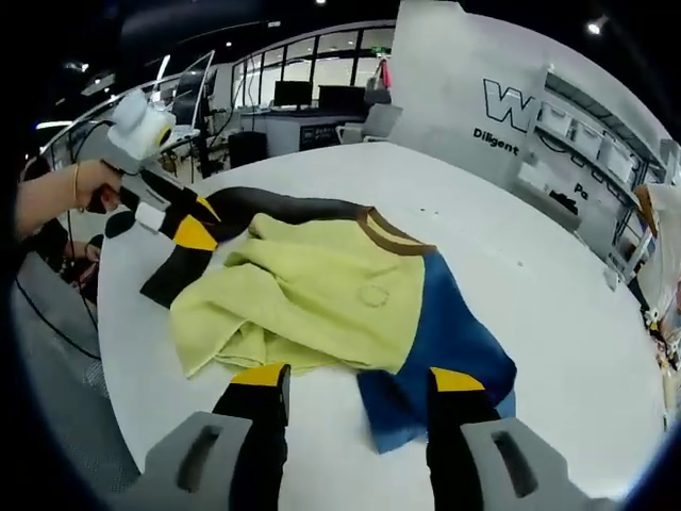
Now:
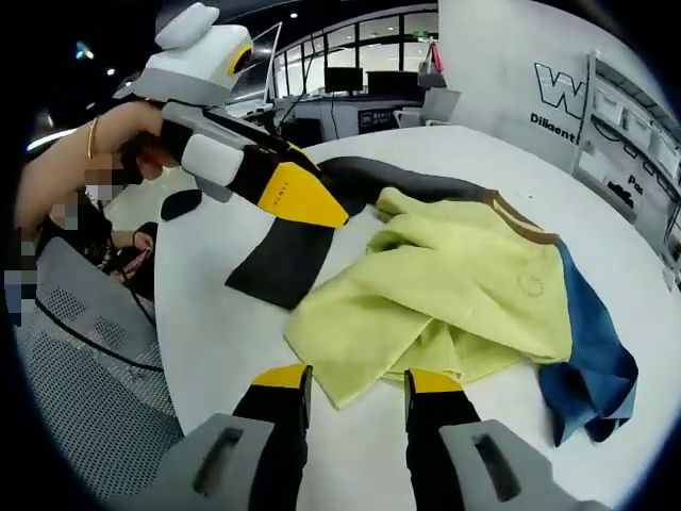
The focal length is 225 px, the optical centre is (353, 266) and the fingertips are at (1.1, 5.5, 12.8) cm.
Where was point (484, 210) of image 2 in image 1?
[349, 227]
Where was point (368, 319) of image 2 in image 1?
[208, 318]
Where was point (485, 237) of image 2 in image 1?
[326, 255]
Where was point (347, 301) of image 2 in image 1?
[197, 304]
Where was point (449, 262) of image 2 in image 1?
[277, 277]
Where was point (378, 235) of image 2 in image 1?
[229, 256]
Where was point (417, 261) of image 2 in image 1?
[240, 276]
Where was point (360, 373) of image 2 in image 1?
[200, 354]
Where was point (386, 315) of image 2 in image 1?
[219, 316]
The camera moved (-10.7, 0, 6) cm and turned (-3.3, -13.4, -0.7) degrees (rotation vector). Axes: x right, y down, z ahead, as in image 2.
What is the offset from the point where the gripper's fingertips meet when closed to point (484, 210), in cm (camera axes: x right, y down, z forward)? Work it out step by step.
Same point in image 1: (349, 227)
Lens distortion: too large to triangulate
Depth ≈ 27.0 cm
Right of the camera ≈ 18.3 cm
Down from the camera ≈ -8.0 cm
Offset = (right, down, depth) - fingertips = (18.3, -8.0, 27.0) - (1.1, 5.5, 12.8) = (17.2, -13.5, 14.2) cm
Between the fingers? no
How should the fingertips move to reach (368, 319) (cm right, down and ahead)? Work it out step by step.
Same point in image 1: (208, 318)
Lens distortion: too large to triangulate
Depth ≈ 16.0 cm
Right of the camera = (x - centre x) * depth / focal length = (368 - 353) * 16.0 / 225 = 1.1 cm
Down from the camera = (y - centre y) * depth / focal length = (319 - 266) * 16.0 / 225 = 3.8 cm
Offset = (right, down, depth) - fingertips = (1.1, 3.8, 16.0) - (1.1, 5.5, 12.8) = (0.0, -1.7, 3.2) cm
Between the fingers? no
